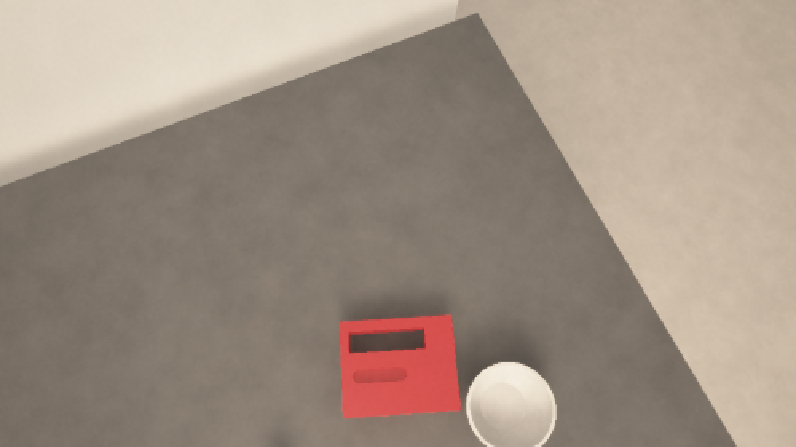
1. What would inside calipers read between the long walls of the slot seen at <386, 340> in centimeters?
2.5
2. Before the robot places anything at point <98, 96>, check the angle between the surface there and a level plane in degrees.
90
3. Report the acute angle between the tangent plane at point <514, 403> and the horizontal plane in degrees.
0
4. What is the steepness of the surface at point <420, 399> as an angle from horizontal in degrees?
0
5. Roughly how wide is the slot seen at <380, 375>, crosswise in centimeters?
1.6
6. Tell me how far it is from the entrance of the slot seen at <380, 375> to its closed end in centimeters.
0.8
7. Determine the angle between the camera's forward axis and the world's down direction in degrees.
20
